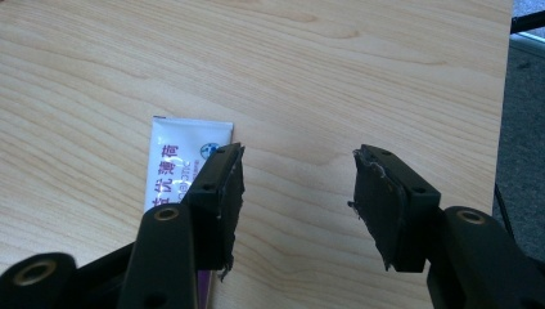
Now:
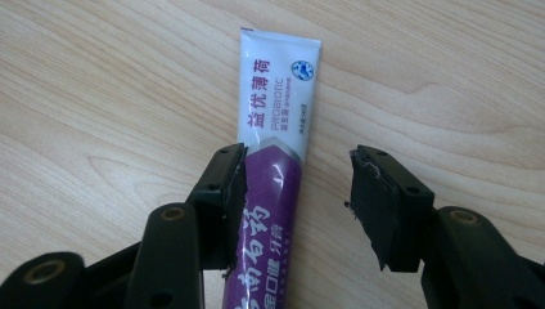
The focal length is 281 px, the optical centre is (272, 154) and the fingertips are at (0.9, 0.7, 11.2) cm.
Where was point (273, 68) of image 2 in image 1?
[181, 152]
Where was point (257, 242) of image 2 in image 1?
out of view
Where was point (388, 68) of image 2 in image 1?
[299, 144]
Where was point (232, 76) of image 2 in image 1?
[145, 161]
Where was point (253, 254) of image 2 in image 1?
out of view
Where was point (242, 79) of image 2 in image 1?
[150, 163]
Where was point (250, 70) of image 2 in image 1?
[158, 155]
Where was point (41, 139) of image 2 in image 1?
out of view
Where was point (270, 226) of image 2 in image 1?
out of view
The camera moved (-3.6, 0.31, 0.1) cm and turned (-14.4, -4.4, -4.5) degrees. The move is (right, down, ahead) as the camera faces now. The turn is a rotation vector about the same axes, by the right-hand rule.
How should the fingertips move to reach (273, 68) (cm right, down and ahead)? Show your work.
In image 1: (181, 152)
Lens distortion: small
With the camera's turn undone = (181, 152) rotated by (14.4, 4.4, 4.5) degrees = (205, 74)
Disparity in x = 205 - 273 = -68 px
Pixels from centre = 205 - 272 = -67 px
Depth = (focal length · move right - pixels from centre · move ahead) / disparity = (281 · (-3.6) - (-67) · 0.1) / (-68) = (-1011.6 - (-6.7)) / (-68) = -1004.9 / (-68) = 14.8 cm
Right of the camera = (x - centre x) · depth / focal length = (273 - 272) · 14.8 / 281 = 0.1 cm
Down from the camera = (y - centre y) · depth / focal length = (68 - 154) · 14.8 / 281 = -4.5 cm
From the fingertips = (right, down, depth) - fingertips = (0.1, -4.5, 14.8) - (0.9, 0.7, 11.2) = (-0.8, -5.2, 3.6) cm
Between the fingers? no
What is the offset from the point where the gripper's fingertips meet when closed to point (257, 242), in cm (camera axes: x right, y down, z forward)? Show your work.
In image 1: out of view, so can't triangulate
Estimated depth ≈ 12.5 cm
Right of the camera = (x - centre x) · depth / focal length = (257 - 272) · 12.5 / 281 = -0.7 cm
Down from the camera = (y - centre y) · depth / focal length = (242 - 154) · 12.5 / 281 = 3.9 cm
From the fingertips = (right, down, depth) - fingertips = (-0.7, 3.9, 12.5) - (0.9, 0.7, 11.2) = (-1.6, 3.2, 1.3) cm
Between the fingers? no
